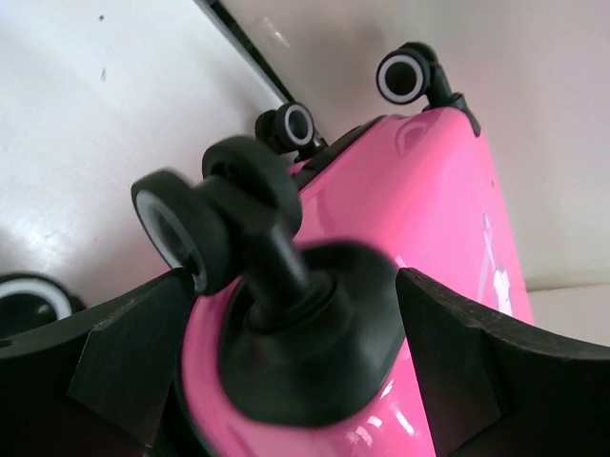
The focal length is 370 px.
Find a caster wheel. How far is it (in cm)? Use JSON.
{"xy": [187, 232], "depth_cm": 12.1}
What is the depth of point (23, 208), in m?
0.239
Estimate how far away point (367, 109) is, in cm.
51.7
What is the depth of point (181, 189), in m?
0.127
